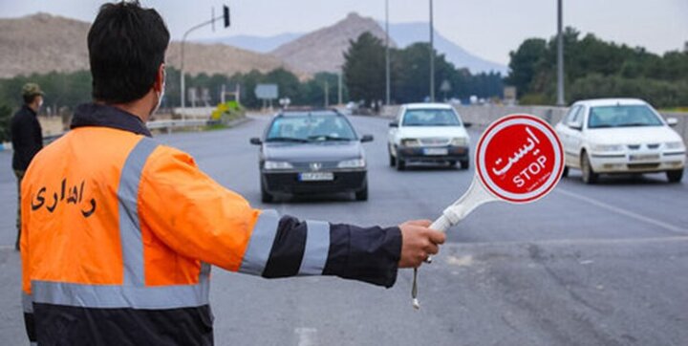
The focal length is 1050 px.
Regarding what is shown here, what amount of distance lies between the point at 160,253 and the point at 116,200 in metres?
0.17

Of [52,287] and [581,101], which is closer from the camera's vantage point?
[52,287]

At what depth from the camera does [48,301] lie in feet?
8.75

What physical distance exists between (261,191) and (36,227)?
47.4 feet

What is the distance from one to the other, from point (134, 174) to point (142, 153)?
0.23 ft

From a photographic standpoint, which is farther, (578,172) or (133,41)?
(578,172)

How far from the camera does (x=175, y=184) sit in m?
2.55

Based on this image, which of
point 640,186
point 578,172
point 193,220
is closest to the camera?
point 193,220

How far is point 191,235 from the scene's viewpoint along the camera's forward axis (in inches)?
99.7

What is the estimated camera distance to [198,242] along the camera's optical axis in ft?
8.34

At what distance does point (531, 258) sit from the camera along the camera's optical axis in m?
10.2

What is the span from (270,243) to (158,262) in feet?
0.93

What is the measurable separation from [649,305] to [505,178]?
5184 millimetres

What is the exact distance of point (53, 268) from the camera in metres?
2.65

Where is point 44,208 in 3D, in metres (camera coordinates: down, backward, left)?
(0.09, -2.70, 0.77)

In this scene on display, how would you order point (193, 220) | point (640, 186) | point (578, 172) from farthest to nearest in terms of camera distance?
point (578, 172) → point (640, 186) → point (193, 220)

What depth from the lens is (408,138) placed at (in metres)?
23.9

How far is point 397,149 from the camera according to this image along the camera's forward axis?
2425 cm

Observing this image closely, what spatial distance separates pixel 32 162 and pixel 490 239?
30.0 feet

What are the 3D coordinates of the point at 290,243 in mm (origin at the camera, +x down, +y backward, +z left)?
(178, -2666, 137)

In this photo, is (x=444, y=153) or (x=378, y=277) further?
(x=444, y=153)

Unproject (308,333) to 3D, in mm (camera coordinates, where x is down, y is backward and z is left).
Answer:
(1086, -7129, 243)

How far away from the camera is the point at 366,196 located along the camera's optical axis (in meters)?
16.9
